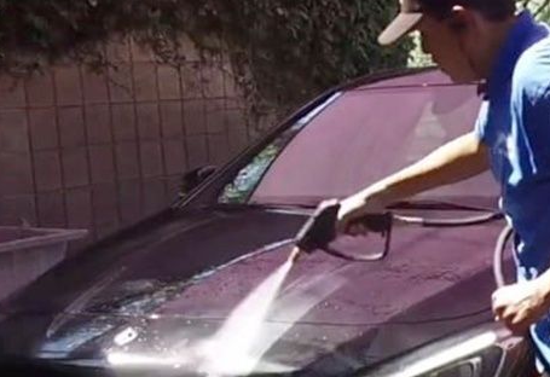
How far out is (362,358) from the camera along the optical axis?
374 cm

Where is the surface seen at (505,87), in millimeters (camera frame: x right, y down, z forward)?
(490, -214, 3030)

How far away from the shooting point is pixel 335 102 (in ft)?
18.4

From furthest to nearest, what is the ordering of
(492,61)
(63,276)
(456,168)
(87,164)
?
(87,164)
(63,276)
(456,168)
(492,61)

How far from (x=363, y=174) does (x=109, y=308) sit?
1.27 metres

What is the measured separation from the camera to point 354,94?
5.58 metres

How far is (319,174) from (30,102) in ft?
9.52

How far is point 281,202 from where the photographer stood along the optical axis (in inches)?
199

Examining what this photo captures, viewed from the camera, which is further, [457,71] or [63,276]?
[63,276]

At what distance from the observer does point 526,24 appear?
3.10 meters

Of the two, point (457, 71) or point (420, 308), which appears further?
point (420, 308)

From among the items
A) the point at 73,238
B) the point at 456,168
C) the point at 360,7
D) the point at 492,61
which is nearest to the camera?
the point at 492,61

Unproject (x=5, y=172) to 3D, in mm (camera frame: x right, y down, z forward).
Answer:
(-1401, -84, 7437)

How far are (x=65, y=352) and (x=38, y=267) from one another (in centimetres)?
254

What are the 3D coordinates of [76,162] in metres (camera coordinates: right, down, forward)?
(-1.10, -0.14, 7.92)

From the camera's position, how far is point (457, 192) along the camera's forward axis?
4.77m

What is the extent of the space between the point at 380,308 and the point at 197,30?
4.99 m

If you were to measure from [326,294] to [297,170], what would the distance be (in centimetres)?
128

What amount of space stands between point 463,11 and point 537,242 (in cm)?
51

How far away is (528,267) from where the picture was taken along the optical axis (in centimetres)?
303

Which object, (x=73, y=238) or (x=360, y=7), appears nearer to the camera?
(x=73, y=238)

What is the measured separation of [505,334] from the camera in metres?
3.81

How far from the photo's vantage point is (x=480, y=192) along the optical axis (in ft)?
15.5
